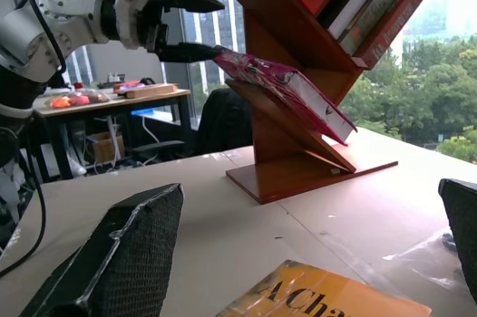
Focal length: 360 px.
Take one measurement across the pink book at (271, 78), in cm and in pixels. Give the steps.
Actual size ~ 23.1 cm
Opposite edges: (222, 48), (356, 132)
Size in the image = sqrt((356 - 222)**2 + (132 - 48)**2) = 158 px
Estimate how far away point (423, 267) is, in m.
0.39
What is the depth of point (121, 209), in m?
0.08
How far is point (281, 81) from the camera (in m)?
0.46
